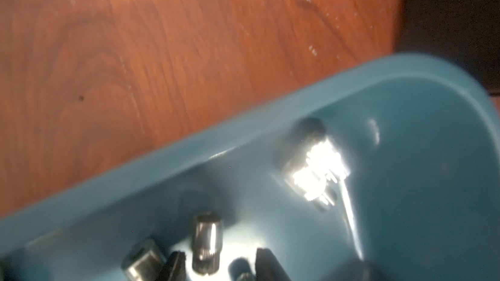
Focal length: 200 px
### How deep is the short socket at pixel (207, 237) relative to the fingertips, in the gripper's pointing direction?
0.01 m.

